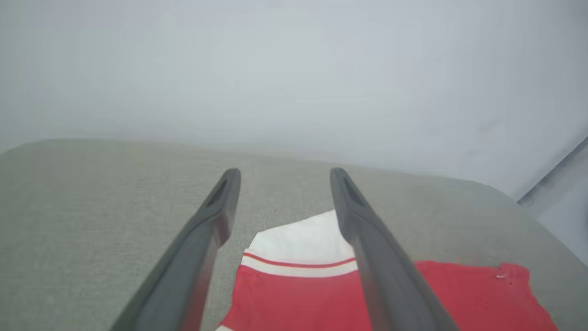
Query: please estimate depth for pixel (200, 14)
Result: 41.8 centimeters.
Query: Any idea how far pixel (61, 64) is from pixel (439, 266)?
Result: 77.4 centimeters.
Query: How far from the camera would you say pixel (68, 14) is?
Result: 38.4 centimeters.
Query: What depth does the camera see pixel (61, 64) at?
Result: 43.2 centimeters.
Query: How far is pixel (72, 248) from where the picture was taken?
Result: 22.6 centimeters.
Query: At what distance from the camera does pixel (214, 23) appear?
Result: 42.9 centimeters.
